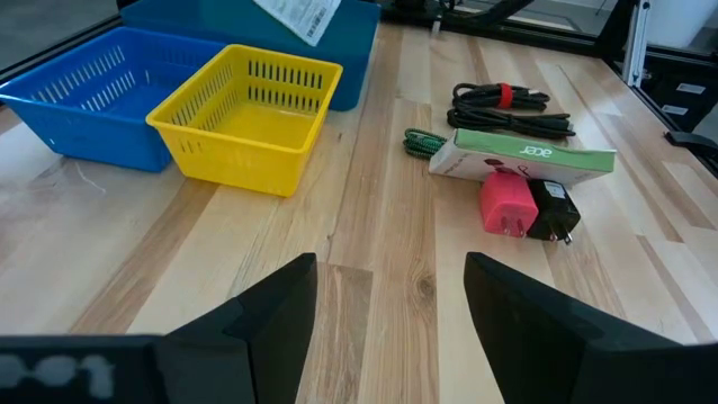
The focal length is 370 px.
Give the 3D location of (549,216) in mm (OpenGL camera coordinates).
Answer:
(144, -11, -272)

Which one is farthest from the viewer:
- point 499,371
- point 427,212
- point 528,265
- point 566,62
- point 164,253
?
point 566,62

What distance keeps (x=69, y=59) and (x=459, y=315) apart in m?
0.365

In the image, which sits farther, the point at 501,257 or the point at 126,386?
the point at 501,257

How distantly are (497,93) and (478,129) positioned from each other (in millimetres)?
74

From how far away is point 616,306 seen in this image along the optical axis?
25.2 centimetres

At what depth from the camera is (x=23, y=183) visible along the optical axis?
26.6 centimetres

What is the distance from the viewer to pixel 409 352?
20.9cm

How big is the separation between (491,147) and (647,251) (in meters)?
0.172

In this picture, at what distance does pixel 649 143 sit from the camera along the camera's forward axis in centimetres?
44.3

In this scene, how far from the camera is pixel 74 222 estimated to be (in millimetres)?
247

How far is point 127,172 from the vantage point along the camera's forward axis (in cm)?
28.8

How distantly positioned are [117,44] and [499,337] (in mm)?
417

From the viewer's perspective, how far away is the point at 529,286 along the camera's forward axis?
0.262 feet

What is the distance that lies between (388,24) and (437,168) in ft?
1.420

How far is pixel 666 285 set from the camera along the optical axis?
0.272m

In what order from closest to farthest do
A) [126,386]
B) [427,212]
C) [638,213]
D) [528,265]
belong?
1. [126,386]
2. [528,265]
3. [427,212]
4. [638,213]

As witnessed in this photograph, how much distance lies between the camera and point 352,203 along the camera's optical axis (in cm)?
29.7

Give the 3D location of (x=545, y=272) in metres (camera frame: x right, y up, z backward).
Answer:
(0.138, -0.053, -0.267)

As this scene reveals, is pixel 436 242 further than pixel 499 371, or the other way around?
pixel 436 242

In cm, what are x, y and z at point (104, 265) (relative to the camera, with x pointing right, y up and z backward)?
(-15.9, -3.9, -22.6)

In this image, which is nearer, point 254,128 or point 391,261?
point 391,261

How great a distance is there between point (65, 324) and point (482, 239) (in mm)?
273
